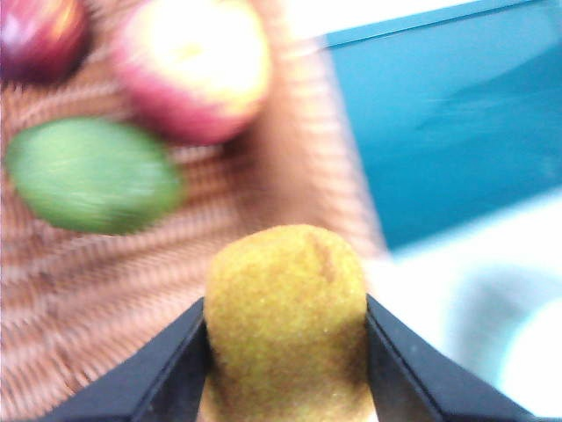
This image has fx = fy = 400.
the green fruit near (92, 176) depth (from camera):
7.3 in
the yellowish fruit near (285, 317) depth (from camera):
3.8 in
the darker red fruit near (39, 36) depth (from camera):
7.4 in
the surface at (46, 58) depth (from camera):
7.7 in
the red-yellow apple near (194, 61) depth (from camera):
7.1 in
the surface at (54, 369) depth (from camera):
8.2 in
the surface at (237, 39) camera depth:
7.3 in
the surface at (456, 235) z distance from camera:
10.7 in
